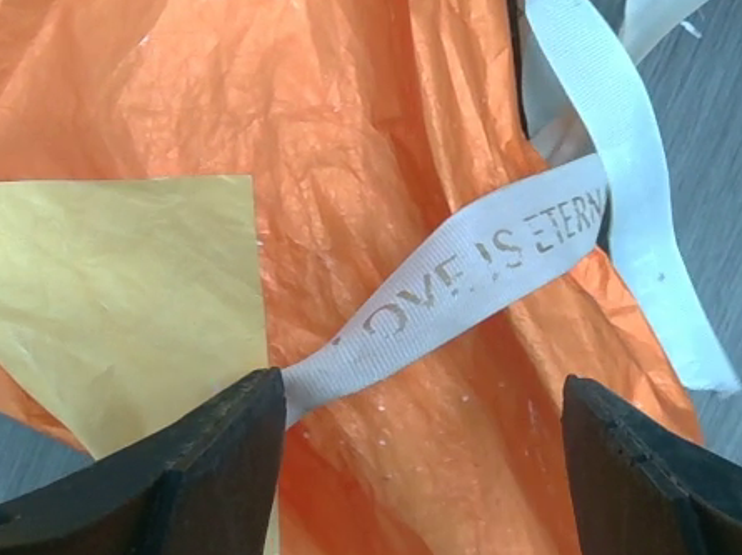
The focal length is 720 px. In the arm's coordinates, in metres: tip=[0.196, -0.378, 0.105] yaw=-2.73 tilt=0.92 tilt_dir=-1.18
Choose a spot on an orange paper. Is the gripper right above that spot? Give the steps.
Orange paper: at (4, 39)
Where the gripper would land: (415, 377)
Offset right in the picture ≈ -0.100 m
Offset up in the picture ≈ 0.082 m
Picture right, in the arm's axes = (cos(yaw), sin(yaw)) = (cos(-2.73), sin(-2.73)) = (-0.916, -0.400)
Picture up, in the arm's axes = (-sin(yaw), cos(yaw)) = (0.400, -0.916)
Move = offset right · picture right + offset up · picture up = -0.100 · (-0.916, -0.400) + 0.082 · (0.400, -0.916) = (0.124, -0.035) m
Target = tip + move = (0.196, -0.378) + (0.124, -0.035) = (0.320, -0.413) m
Distance to move = √(0.124² + (-0.035)²) = 0.129 m
Lined up (within 0.02 m)? 0.129 ≥ 0.02, so no
